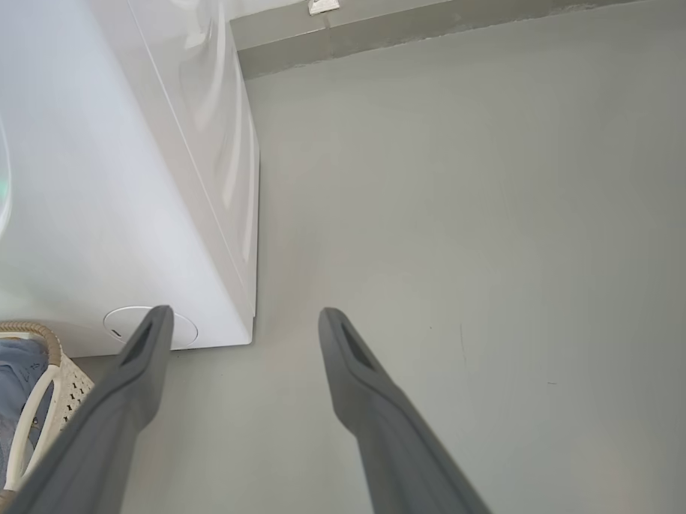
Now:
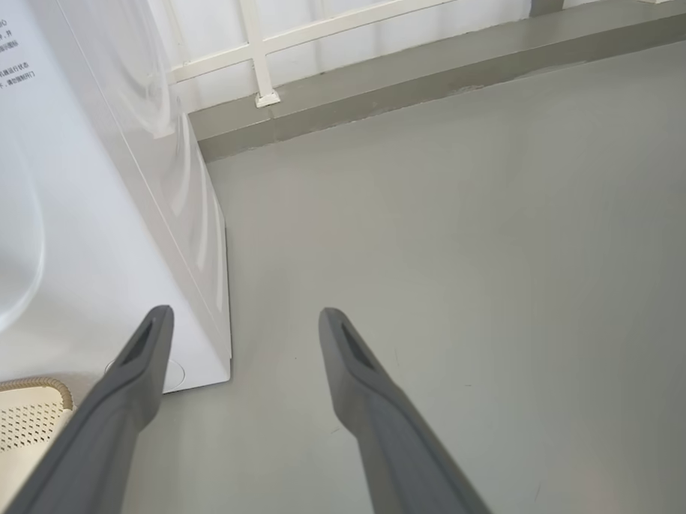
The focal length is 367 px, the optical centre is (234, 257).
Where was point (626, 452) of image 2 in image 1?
out of view
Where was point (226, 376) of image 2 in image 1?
[246, 338]
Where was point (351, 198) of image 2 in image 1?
[419, 134]
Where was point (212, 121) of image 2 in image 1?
[255, 28]
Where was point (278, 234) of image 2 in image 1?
[322, 171]
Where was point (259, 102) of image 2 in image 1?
[312, 7]
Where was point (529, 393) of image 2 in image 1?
[642, 408]
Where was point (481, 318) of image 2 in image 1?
[584, 301]
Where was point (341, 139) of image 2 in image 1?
[409, 60]
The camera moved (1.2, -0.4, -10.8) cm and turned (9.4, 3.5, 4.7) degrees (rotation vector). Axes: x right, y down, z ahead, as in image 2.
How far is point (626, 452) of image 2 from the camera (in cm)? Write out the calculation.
Match in image 1: out of view, so can't triangulate
Estimated depth ≈ 32.9 cm
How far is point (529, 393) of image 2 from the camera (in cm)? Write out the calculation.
Match in image 1: (642, 408)
Lens distortion: too large to triangulate
Estimated depth ≈ 39.6 cm
